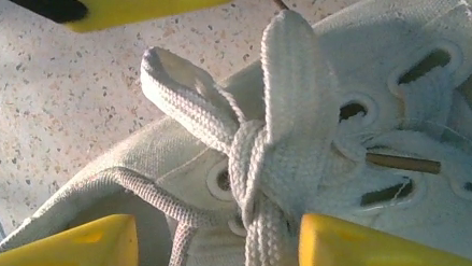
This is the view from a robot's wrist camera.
Is the white sneaker to the gripper's left or to its right?
=> right
In the direction the gripper is pointing, how far off is the white sneaker (cm)? Round it. Don't use digits.
=> five centimetres
Where does the white sneaker lie vertically with respect to the gripper's line of approach, according to the wrist camera (cm)? Round it. Don't use digits.
=> up two centimetres
